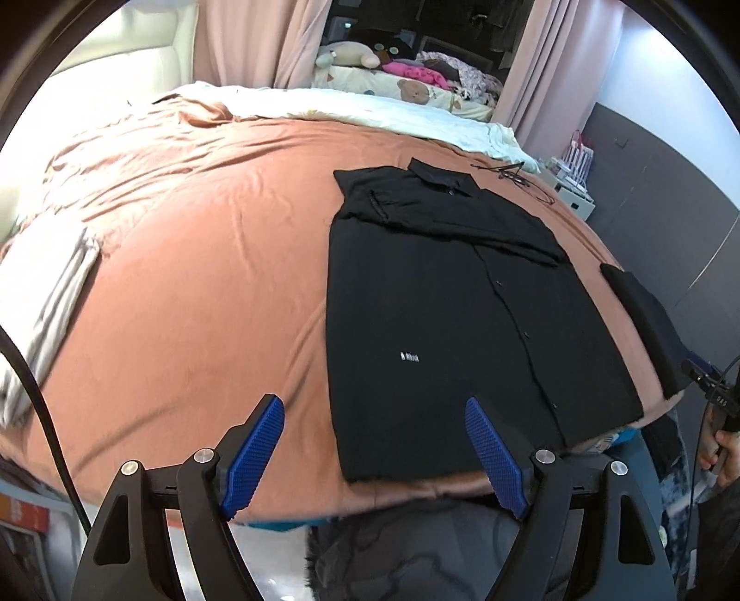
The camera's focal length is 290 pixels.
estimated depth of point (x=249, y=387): 231 millimetres
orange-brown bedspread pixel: (x=208, y=259)
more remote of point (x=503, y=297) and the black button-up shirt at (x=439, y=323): point (x=503, y=297)
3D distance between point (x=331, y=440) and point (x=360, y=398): 46 millimetres
